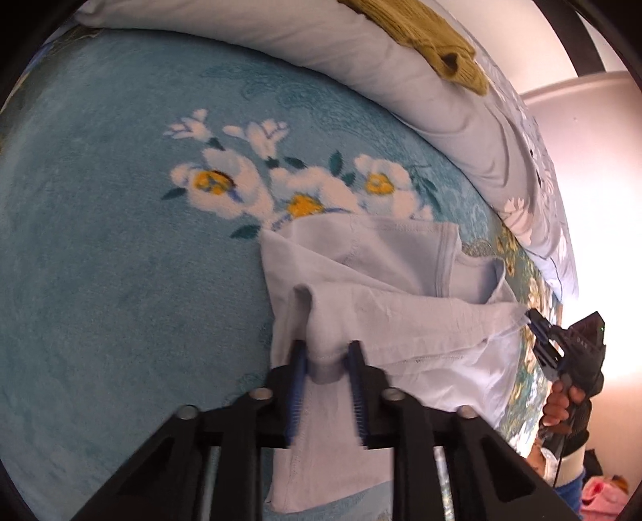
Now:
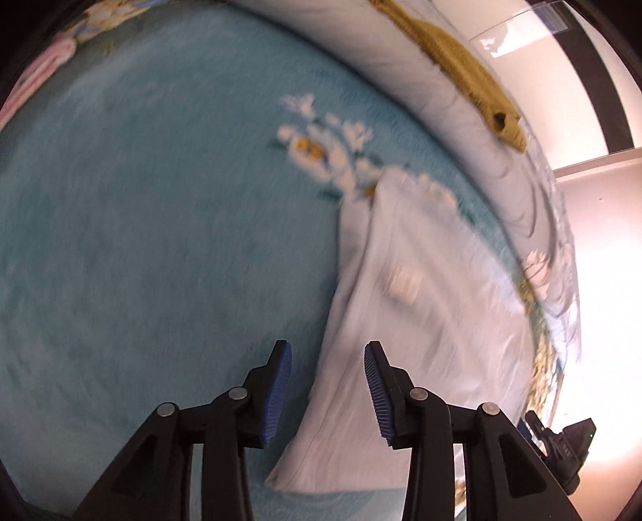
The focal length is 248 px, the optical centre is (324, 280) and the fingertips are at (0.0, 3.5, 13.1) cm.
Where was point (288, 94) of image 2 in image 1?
[175, 119]
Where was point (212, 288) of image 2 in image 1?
[162, 372]
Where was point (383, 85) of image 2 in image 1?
[293, 58]
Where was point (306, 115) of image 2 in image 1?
[201, 137]
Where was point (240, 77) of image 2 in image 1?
[120, 121]
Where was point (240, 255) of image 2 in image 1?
[173, 335]
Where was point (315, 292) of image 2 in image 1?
[255, 345]
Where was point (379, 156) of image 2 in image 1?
[298, 156]
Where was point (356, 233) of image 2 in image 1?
[281, 278]
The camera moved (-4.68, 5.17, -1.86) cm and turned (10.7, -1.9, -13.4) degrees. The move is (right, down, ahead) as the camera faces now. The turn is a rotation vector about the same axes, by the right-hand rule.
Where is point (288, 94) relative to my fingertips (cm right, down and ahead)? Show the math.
Match in image 1: (175, 119)
Lens distortion: large, but it mostly cancels out here
With the camera's turn undone = (175, 119) rotated by (-10.7, 1.9, 13.4) degrees = (232, 155)
Parallax in y = 155 − 94 = 61 px
Pixels from centre = 155 − 280 = -125 px
Depth = (focal length × move down − pixels from centre × move ahead) ÷ parallax = (248 × 5.17 − (-125) × (-1.86)) ÷ 61 = (1282.16 − 232.5) ÷ 61 = 1049.66 ÷ 61 = 17.2 cm
Right of the camera ≈ -3.2 cm
Down from the camera ≈ -16.5 cm
Offset = (right, down, depth) − fingertips = (-3.2, -16.5, 17.2) − (0.0, 3.5, 13.1) = (-3.2, -20.0, 4.1) cm
Between the fingers? no
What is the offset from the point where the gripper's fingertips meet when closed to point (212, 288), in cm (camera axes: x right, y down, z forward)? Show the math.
Match in image 1: (162, 372)
Lens distortion: too large to triangulate
Depth ≈ 13.7 cm
Right of the camera ≈ -6.7 cm
Down from the camera ≈ 0.5 cm
Offset = (right, down, depth) − fingertips = (-6.7, 0.5, 13.7) − (0.0, 3.5, 13.1) = (-6.7, -3.0, 0.6) cm
Between the fingers? no
